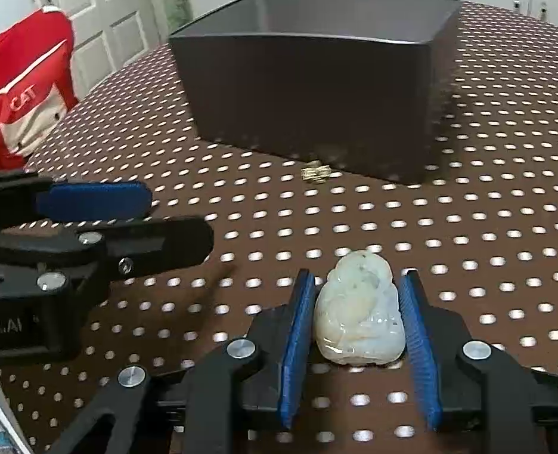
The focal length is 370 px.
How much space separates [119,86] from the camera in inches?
12.96

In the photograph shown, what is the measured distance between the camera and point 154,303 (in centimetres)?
14.5

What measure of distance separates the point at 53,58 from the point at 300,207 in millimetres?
983

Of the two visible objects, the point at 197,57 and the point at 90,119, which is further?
the point at 90,119

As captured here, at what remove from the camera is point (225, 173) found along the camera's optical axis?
0.194 m

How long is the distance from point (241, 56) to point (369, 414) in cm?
15.3

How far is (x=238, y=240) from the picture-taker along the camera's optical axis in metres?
0.159

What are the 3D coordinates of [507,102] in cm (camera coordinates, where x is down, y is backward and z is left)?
(-7.8, -19.2, -14.3)

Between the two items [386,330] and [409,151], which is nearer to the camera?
[386,330]

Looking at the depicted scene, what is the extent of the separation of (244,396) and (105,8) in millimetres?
2189

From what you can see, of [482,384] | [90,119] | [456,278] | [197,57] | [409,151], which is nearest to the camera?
[482,384]

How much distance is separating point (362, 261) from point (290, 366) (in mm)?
55

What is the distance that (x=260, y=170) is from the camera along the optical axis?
7.44 inches

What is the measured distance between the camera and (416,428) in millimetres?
94

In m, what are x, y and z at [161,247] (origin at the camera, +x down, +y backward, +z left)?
(0.007, -0.114, 0.038)

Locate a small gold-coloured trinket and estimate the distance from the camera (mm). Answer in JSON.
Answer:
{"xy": [316, 173], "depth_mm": 176}

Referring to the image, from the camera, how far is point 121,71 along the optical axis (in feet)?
1.183

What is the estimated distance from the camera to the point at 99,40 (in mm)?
1656
